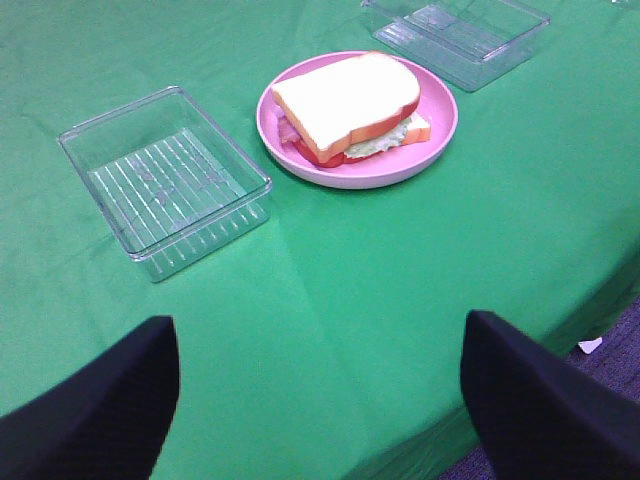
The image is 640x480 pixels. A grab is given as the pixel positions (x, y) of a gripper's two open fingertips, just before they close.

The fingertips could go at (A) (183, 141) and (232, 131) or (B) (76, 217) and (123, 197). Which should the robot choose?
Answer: B

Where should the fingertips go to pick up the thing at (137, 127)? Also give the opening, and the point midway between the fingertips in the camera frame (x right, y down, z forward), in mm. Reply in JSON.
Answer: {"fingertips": [[206, 162], [242, 145]], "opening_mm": 41, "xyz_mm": [-95, -66, 506]}

